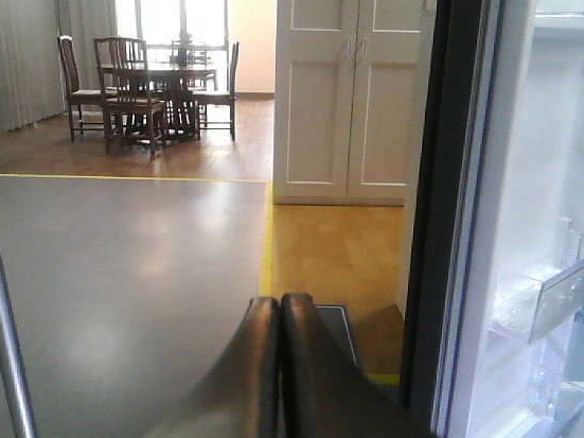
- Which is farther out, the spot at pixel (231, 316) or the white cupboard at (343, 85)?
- The white cupboard at (343, 85) lies farther out.
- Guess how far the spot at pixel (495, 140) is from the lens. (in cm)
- Estimated at 60.3 centimetres.
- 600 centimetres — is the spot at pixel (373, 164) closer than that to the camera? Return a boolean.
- True
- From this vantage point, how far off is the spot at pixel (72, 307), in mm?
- I'd say 2126 millimetres.
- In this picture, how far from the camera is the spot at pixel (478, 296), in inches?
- It's 25.8 inches away.
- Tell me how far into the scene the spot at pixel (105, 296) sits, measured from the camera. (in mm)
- Around 2213 millimetres.
